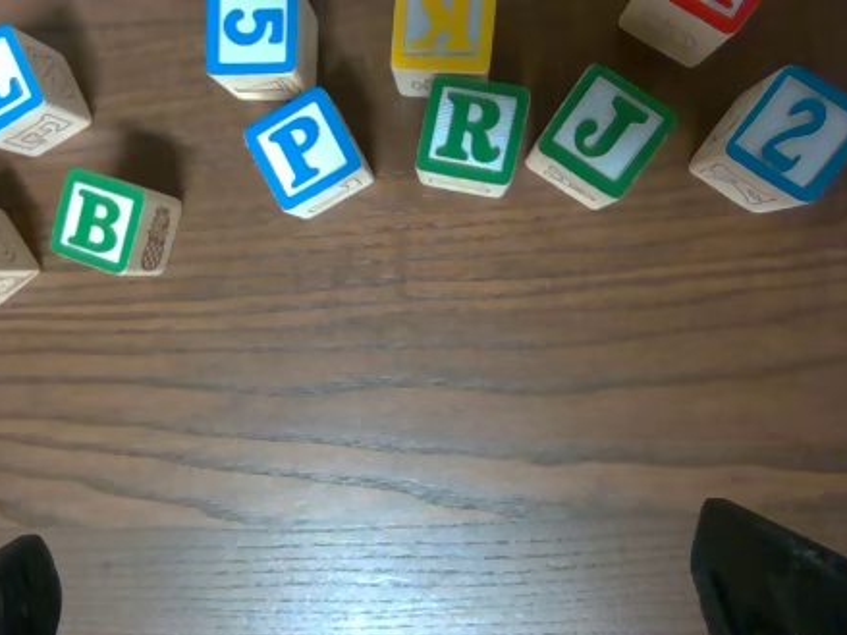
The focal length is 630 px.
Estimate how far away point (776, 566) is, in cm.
7.6
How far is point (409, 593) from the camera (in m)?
0.241
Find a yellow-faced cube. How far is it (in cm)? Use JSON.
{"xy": [427, 39], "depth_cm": 18.8}
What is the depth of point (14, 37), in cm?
20.9
